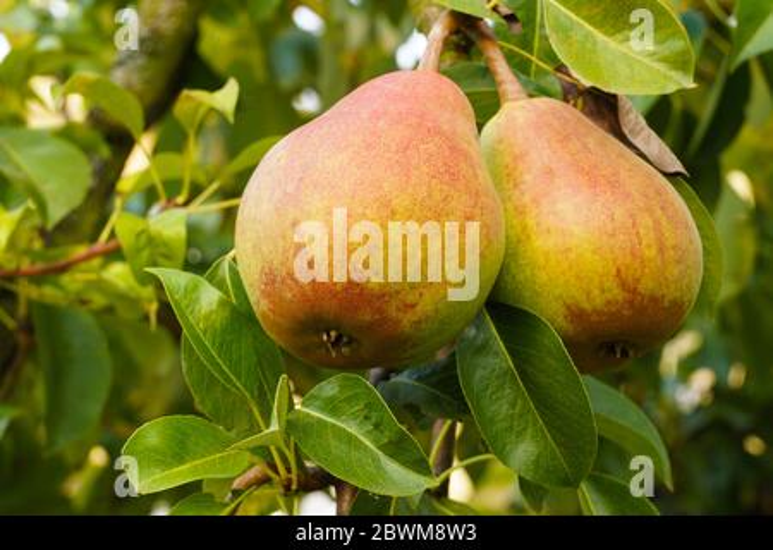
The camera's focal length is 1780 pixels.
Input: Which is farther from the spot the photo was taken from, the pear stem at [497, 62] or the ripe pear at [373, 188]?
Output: pear stem
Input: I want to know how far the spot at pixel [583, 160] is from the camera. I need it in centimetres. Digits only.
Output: 50.4
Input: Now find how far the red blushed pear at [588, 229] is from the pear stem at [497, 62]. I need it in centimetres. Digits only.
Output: 8.4
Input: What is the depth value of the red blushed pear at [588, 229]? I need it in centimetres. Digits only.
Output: 48.5
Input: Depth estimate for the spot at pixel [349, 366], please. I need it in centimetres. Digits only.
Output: 49.5
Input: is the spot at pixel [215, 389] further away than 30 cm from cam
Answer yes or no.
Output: yes
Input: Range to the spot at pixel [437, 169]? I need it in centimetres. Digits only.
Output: 47.5
